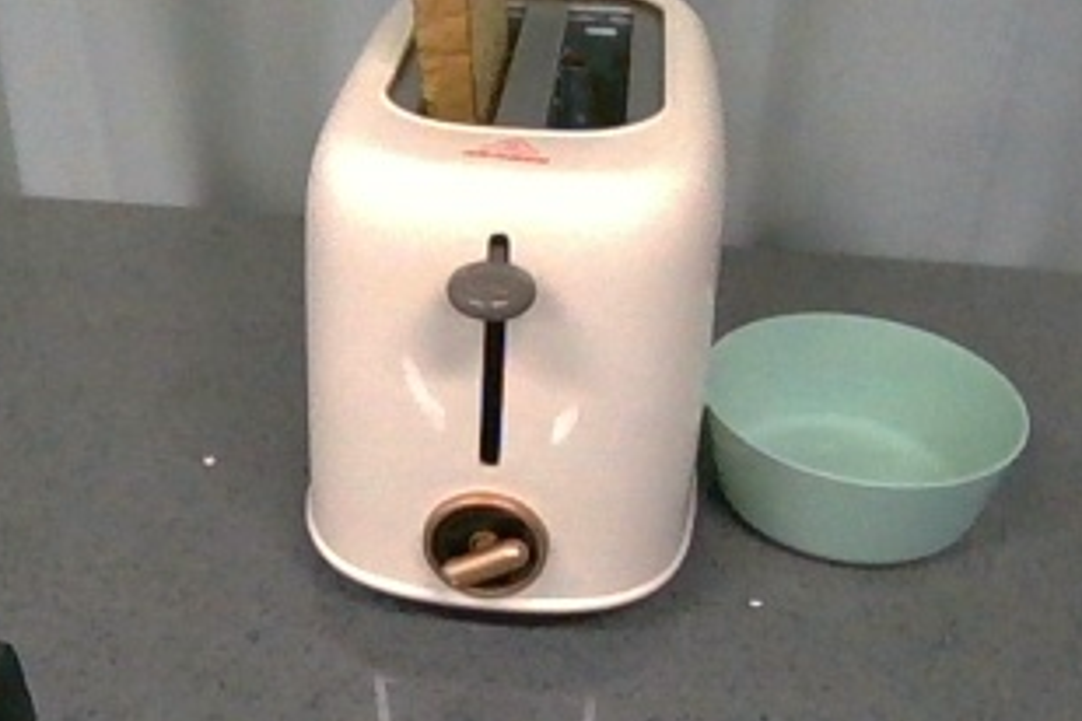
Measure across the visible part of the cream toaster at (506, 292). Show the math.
Real size ≈ 12.1 cm
Edge pixels: (305, 279), (713, 306)
Size in the image = √((713 − 305)² + (306 − 279)²) = 409 px
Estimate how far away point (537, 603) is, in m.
0.449
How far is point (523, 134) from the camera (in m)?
0.394
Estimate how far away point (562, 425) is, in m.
0.413
